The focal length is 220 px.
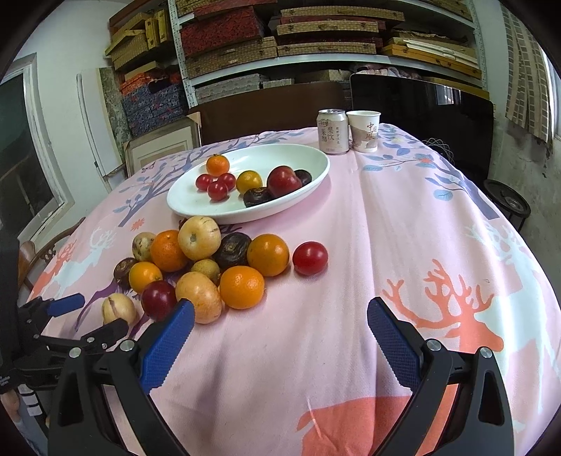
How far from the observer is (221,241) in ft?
0.707

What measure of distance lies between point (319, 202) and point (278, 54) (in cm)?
108.3

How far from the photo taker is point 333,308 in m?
0.160

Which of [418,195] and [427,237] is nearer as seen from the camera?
[427,237]

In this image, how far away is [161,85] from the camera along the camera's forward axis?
1.090 metres

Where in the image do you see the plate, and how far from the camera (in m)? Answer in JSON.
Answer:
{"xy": [196, 207], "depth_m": 0.307}

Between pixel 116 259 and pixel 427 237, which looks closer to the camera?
pixel 427 237

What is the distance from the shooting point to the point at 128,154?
1165 mm

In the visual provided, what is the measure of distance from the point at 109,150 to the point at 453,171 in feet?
5.855

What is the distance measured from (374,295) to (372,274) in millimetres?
23

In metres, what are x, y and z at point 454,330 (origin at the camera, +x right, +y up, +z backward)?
(0.133, -0.070, -0.115)

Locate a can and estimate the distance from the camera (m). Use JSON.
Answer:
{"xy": [332, 132], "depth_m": 0.381}

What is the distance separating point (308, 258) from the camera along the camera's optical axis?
0.181 meters

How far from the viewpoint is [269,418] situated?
0.103 metres

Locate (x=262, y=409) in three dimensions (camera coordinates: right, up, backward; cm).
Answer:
(-1.3, -11.1, -10.8)

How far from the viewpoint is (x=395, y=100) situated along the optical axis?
0.817 m

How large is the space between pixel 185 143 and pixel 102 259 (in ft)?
3.585

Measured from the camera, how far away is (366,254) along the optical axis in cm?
19.6

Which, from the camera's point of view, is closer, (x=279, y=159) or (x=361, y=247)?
(x=361, y=247)
